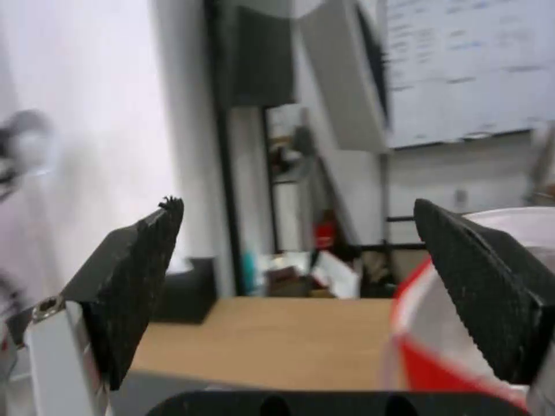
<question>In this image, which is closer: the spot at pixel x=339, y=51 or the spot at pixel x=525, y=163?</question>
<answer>the spot at pixel x=339, y=51</answer>
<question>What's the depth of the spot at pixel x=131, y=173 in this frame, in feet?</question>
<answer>2.7 feet</answer>
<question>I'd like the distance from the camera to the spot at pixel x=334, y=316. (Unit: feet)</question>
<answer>2.3 feet</answer>
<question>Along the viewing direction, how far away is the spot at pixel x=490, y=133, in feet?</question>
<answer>7.8 feet</answer>
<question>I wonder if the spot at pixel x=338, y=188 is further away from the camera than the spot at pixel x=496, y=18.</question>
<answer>yes</answer>
